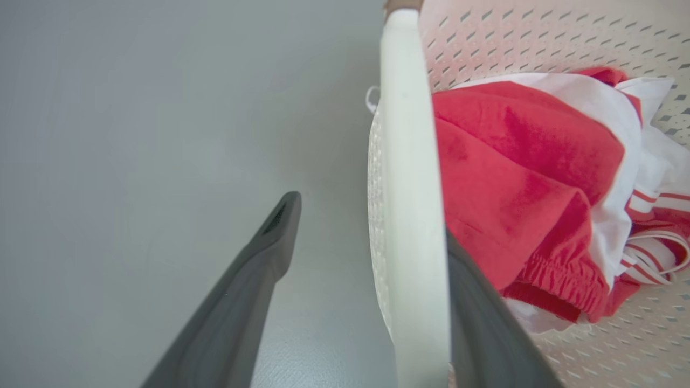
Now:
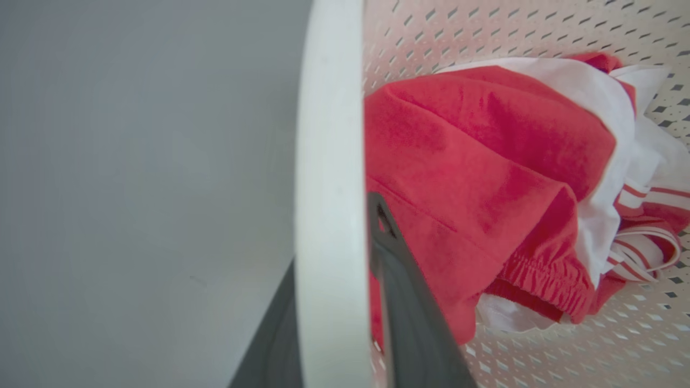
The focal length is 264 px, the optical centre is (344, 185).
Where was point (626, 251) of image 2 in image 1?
[639, 255]
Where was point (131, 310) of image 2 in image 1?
[162, 314]
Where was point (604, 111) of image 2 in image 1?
[612, 122]
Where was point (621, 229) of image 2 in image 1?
[633, 233]
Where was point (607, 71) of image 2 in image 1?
[613, 84]
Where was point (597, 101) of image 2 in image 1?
[605, 112]
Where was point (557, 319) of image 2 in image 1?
[574, 319]
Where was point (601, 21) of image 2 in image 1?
[606, 39]
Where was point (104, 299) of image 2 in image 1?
[136, 303]
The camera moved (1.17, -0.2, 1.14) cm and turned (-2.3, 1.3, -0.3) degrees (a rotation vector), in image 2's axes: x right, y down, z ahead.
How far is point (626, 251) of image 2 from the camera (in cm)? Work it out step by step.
Same point in image 1: (639, 255)
Lens distortion: too large to triangulate
Depth by eye ≈ 15.8 cm
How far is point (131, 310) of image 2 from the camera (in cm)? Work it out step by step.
Same point in image 1: (162, 314)
Lens distortion: too large to triangulate
Depth by eye ≈ 19.2 cm
